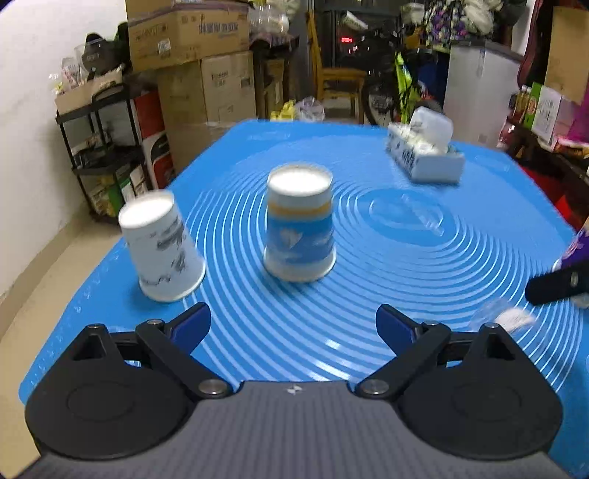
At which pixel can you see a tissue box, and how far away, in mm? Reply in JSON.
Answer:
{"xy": [422, 158], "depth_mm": 345}

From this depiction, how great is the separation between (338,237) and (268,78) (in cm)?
130.5

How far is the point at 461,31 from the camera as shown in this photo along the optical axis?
1221mm

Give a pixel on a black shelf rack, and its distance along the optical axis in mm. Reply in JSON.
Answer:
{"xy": [107, 155], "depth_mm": 781}

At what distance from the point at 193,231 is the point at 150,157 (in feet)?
2.986

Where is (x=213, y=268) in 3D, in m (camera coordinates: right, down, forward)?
(-0.076, 0.026, 0.248)

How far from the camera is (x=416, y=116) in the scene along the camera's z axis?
0.375m

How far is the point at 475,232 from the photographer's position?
0.281m

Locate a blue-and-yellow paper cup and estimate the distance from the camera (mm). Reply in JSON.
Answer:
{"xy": [300, 223], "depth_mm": 204}

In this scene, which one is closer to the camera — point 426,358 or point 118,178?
point 426,358

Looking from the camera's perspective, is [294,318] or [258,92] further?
[258,92]

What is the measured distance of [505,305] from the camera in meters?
0.199

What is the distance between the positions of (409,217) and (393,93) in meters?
1.268

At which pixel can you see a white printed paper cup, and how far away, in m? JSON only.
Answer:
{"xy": [161, 244], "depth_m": 0.189}

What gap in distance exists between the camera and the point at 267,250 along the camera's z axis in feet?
0.781

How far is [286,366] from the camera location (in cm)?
17.5

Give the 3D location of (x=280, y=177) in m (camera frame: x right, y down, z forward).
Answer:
(-0.011, -0.048, 0.208)

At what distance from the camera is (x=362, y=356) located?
17.9cm

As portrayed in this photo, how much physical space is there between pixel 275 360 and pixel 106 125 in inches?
47.56

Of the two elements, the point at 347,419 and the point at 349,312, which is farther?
the point at 349,312

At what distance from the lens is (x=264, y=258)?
0.811 ft
